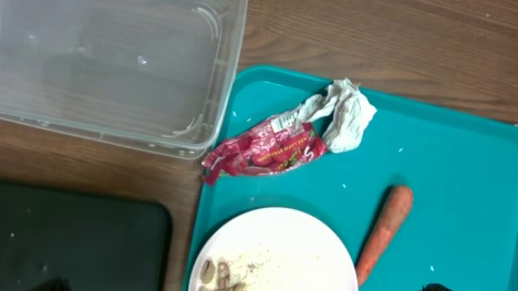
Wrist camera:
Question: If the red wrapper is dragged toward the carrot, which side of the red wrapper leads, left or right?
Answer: right

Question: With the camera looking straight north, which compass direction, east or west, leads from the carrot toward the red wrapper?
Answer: west

